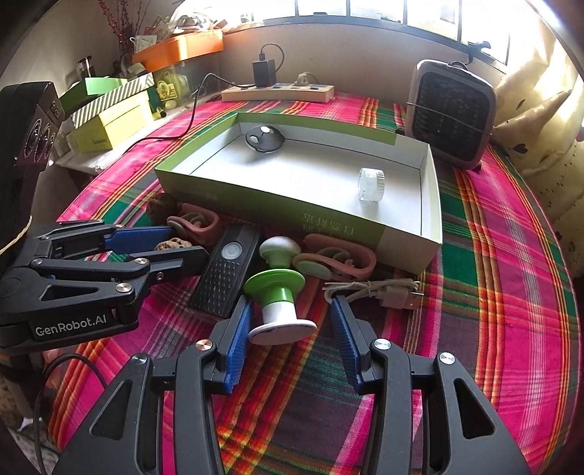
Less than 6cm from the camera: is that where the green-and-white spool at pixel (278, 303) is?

no

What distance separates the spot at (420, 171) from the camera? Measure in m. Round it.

0.21

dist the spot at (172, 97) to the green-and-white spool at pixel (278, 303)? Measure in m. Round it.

0.67

